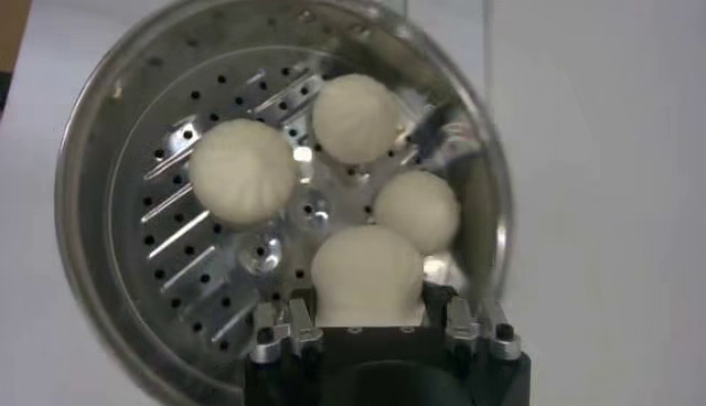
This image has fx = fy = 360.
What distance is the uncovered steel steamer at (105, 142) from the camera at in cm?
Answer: 22.4 cm
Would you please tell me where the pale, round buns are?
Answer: The buns are inside the round metal steamer with holes in its base.
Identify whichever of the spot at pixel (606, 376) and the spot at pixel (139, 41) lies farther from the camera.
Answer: The spot at pixel (606, 376)
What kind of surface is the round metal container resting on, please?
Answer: A plain whitish surface
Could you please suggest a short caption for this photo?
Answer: Gripper over buns in a steamer
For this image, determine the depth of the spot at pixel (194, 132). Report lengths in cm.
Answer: 28.0 cm
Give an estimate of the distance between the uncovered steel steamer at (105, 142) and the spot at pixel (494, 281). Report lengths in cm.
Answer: 28.0 cm
